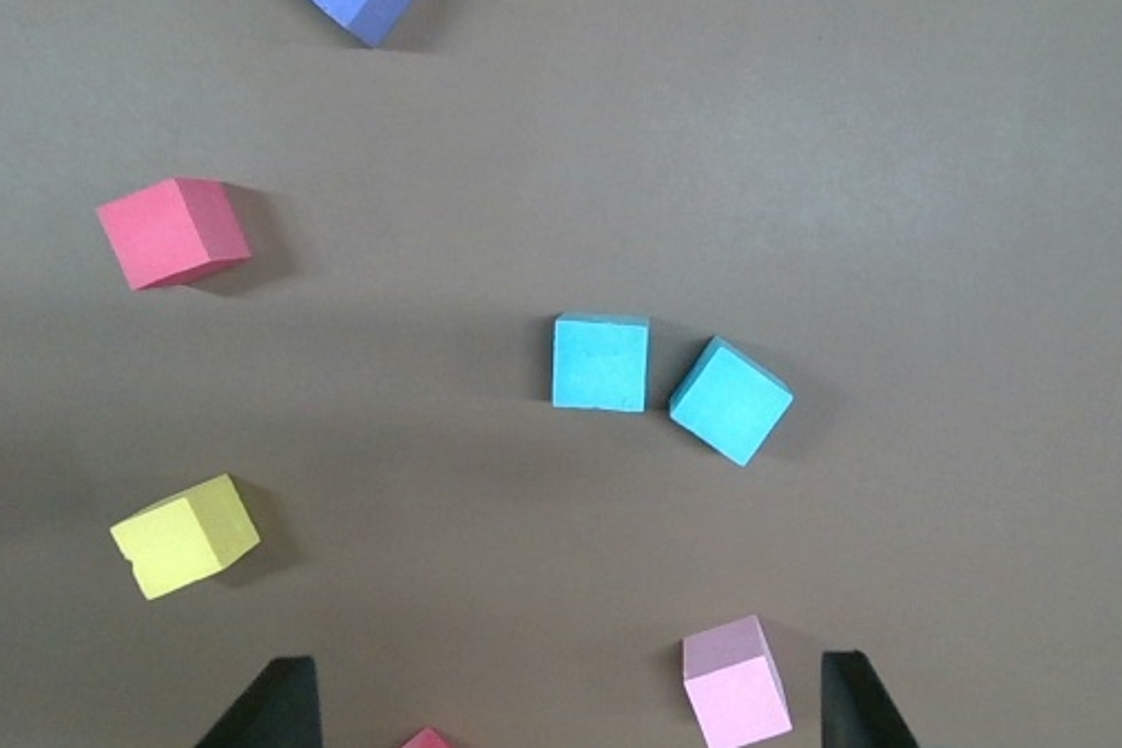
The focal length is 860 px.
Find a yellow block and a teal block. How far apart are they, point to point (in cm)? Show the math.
Yellow block: pixel (184, 538), depth ≈ 59.1 cm
Teal block: pixel (729, 399), depth ≈ 56.7 cm
Difference across the image ≈ 38.7 cm
Depth difference = 59.1 - 56.7 = 2.4 cm
Distance = √(difference across the image² + depth difference²) = √(38.7² + 2.4²) = 38.8 cm
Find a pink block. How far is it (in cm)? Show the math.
Position in the image: (173, 233)
Edges: (119, 254), (232, 209)
Span in pixels = √((232 - 119)² + (254 - 209)²) = 122 px
Real span ≈ 7.8 cm
Distance from the camera = focal length · real span / span in pixels = 860 · 7.8 / 122 = 55.0 cm
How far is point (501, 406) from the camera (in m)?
0.632
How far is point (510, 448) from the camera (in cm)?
63.6
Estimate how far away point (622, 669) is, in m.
0.658
